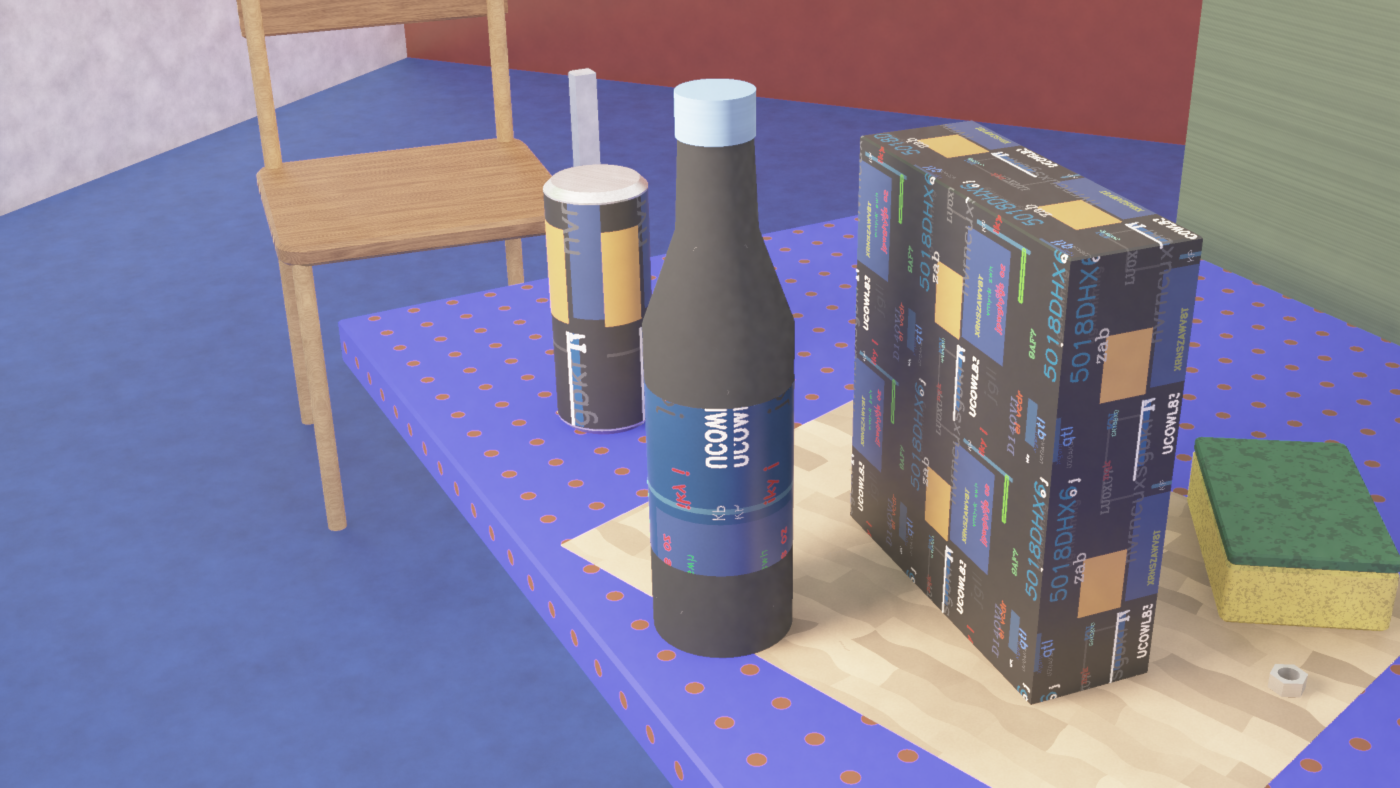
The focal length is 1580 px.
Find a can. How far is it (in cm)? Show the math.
Location: (598, 294)
Endpoints: (594, 165), (604, 433)
Size in the image = √((604 − 594)² + (433 − 165)²) = 268 px
True size ≈ 14.0 cm
Distance = focal length × true size ÷ size in the image = 1580 × 14.0 ÷ 268 = 82.5 cm
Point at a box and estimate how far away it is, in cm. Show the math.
Location: (1018, 397)
Endpoints: (1018, 691), (1032, 151)
Size in the image = √((1032 − 1018)² + (691 − 151)²) = 540 px
True size ≈ 21.6 cm
Distance = focal length × true size ÷ size in the image = 1580 × 21.6 ÷ 540 = 63.2 cm
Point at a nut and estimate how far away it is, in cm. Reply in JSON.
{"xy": [1287, 680], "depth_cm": 62.2}
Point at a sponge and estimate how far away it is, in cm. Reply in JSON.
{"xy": [1291, 535], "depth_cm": 66.5}
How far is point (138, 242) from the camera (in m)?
3.57
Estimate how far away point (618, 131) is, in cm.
427.6
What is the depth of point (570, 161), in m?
4.04
